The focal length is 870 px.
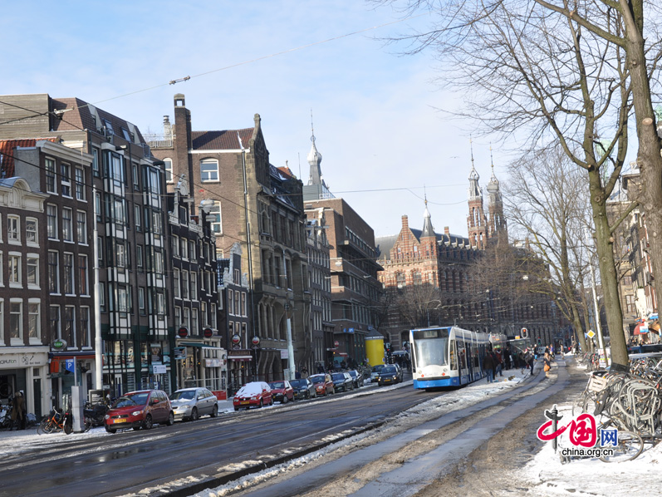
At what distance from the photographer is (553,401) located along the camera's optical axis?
2887cm

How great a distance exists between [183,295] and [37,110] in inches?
600

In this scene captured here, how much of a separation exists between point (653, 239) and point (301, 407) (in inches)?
1124

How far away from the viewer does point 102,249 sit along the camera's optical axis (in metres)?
49.8

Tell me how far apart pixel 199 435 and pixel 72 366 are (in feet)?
64.1

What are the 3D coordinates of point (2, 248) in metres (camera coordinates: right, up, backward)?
(-15.53, -0.02, -41.17)

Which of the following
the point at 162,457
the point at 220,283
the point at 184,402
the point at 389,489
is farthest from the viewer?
the point at 220,283

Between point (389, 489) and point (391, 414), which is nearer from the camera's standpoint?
point (389, 489)

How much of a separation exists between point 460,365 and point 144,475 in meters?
31.8

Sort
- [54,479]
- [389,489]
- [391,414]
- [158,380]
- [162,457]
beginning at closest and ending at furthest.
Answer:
[389,489] < [54,479] < [162,457] < [391,414] < [158,380]

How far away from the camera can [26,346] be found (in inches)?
1653

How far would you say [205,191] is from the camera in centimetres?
7481

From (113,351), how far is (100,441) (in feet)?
80.3

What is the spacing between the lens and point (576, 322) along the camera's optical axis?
178 feet

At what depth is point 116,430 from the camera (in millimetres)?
33249

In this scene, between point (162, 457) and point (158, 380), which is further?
point (158, 380)

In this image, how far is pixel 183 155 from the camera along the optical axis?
72.1 metres

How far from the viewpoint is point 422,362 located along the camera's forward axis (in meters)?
43.8

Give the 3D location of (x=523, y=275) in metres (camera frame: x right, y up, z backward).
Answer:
(10.90, -1.53, -48.85)

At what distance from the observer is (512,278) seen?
2036 inches

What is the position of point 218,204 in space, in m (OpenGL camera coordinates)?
(-9.65, 3.75, -74.67)

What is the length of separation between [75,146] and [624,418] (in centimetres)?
4163
